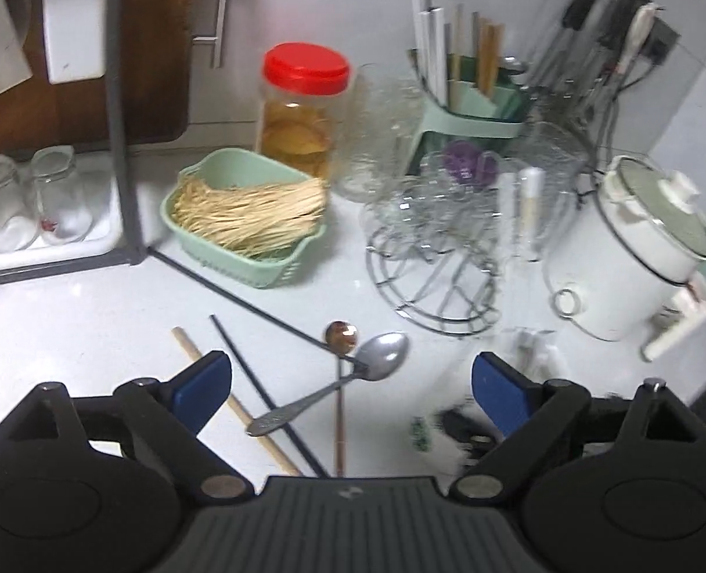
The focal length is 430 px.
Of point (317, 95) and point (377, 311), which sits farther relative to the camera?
point (377, 311)

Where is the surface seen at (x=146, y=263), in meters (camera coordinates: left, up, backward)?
(0.203, 0.020, -0.394)

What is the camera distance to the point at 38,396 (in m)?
0.082

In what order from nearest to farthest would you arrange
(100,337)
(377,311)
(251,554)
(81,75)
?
(251,554) < (81,75) < (100,337) < (377,311)

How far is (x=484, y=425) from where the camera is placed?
267mm

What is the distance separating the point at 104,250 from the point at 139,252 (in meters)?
0.037

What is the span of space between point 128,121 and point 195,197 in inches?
4.06

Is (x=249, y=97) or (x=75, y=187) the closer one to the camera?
(x=75, y=187)

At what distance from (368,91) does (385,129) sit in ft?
0.146

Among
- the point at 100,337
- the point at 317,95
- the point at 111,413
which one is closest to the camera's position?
the point at 111,413

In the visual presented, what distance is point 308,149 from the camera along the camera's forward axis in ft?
1.445

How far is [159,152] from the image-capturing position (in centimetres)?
48.9

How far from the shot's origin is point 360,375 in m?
0.387

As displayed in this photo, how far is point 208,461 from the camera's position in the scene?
0.068 meters

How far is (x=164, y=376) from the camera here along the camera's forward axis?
0.334m

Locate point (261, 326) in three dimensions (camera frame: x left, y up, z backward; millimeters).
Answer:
(83, -37, -391)

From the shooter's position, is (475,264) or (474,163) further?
(475,264)

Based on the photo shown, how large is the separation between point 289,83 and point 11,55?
260mm

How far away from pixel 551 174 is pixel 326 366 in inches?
13.53

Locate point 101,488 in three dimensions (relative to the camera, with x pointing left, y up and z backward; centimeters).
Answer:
(3.9, -3.2, -5.4)

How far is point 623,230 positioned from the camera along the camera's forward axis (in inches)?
16.04

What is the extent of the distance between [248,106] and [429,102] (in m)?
0.218

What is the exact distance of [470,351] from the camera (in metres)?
0.438
